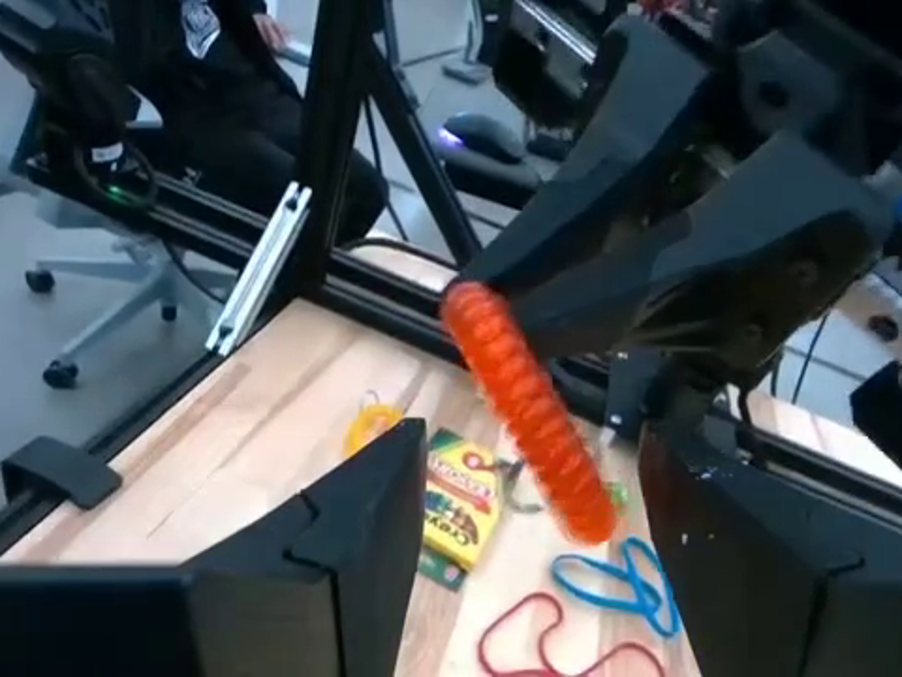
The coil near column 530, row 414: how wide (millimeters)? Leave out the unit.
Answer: 11
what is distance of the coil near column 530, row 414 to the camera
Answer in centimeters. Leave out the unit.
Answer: 10.2
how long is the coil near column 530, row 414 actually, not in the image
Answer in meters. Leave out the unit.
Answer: 0.053
